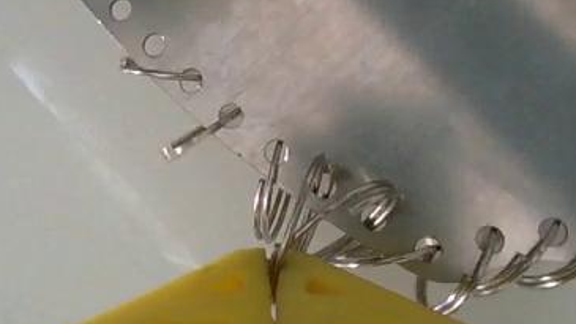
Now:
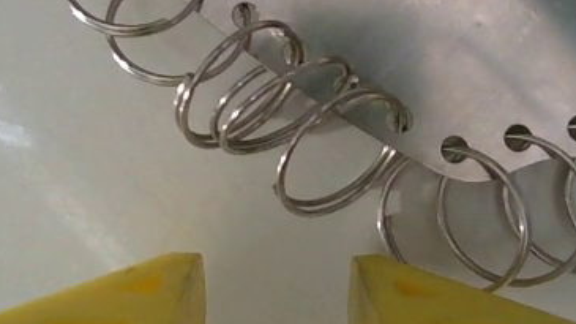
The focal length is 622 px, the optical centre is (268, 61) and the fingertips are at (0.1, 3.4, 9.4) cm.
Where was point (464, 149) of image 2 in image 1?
[437, 249]
